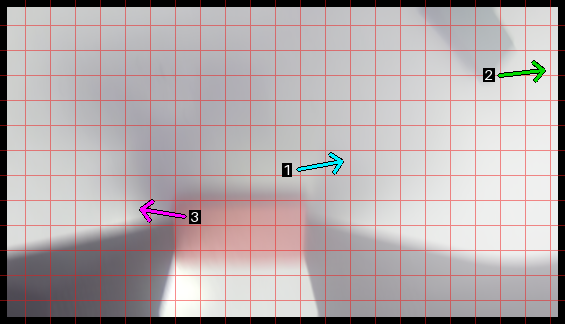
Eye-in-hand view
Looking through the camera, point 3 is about 11cm away.
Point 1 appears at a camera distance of 12cm.
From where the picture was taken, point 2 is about 12cm away.
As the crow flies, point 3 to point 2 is 17cm.
